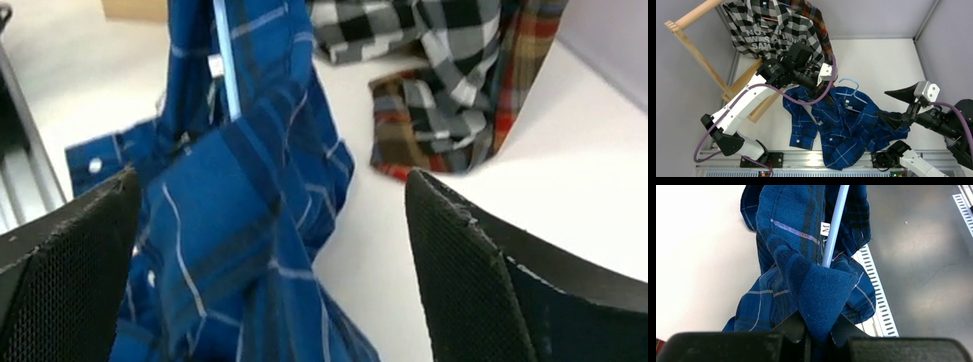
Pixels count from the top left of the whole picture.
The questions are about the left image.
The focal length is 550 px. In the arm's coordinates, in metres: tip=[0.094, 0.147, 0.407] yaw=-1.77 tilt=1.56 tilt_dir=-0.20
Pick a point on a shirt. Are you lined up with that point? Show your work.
Shirt: pixel (241, 251)
Going straight down, the gripper lands at: (259, 241)
Gap right in the picture ≈ -0.006 m
Gap up in the picture ≈ -0.002 m
Picture right, in the arm's axes = (cos(yaw), sin(yaw)) = (cos(-1.77), sin(-1.77)) = (-0.198, -0.980)
Picture up, in the arm's axes = (-sin(yaw), cos(yaw)) = (0.980, -0.198)
Move = gap right × picture right + gap up × picture up = -0.006 × (-0.198, -0.980) + (-0.002) × (0.980, -0.198) = (-0.001, 0.006) m
New position = tip + move = (0.094, 0.147) + (-0.001, 0.006) = (0.093, 0.153) m
Length of the move = √((-0.001)² + 0.006²) = 0.006 m
Lined up (within 0.02 m)? 0.006 < 0.02, so yes
